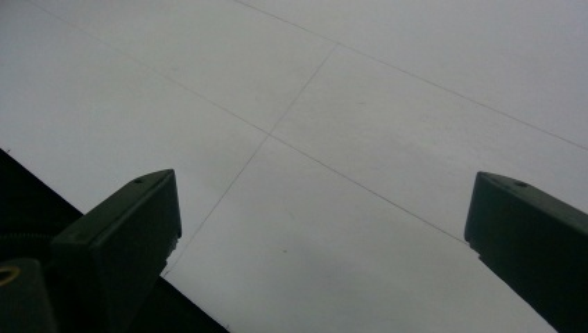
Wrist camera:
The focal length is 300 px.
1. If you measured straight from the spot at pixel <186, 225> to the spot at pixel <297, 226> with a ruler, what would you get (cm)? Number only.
6.9
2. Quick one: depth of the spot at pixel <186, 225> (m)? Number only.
0.186
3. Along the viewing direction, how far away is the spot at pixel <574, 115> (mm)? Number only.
196
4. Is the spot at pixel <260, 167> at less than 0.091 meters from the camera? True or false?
false
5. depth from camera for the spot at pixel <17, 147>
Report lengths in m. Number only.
0.215
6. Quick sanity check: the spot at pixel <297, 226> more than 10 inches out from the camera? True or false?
false
